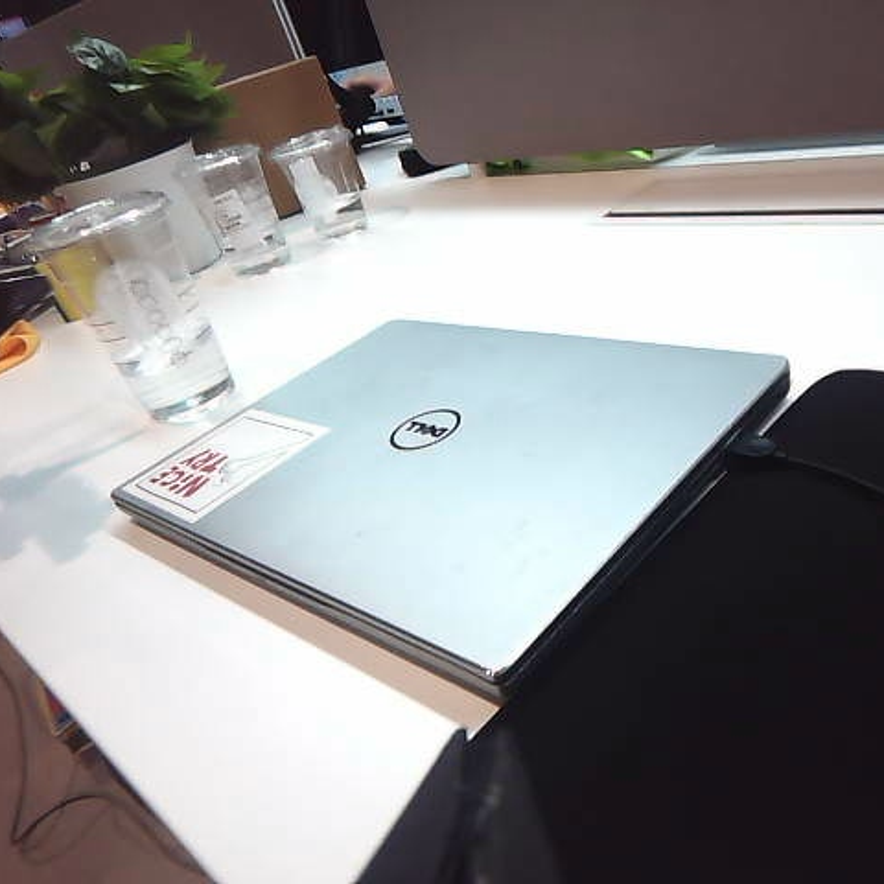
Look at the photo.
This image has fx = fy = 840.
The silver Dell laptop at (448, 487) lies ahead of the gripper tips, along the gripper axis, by 26 centimeters.
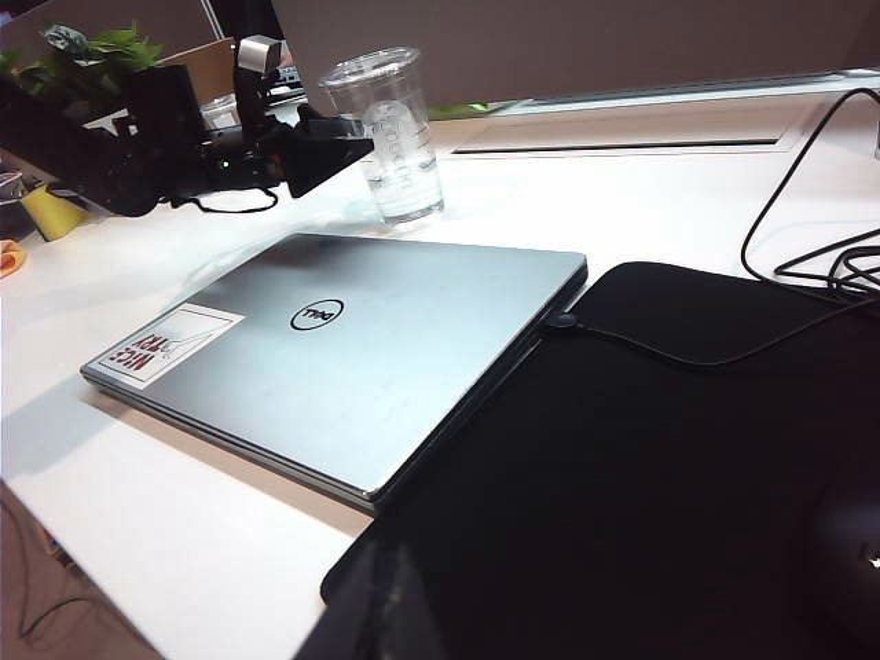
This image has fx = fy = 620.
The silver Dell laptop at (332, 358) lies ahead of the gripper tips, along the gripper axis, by 26 centimeters.
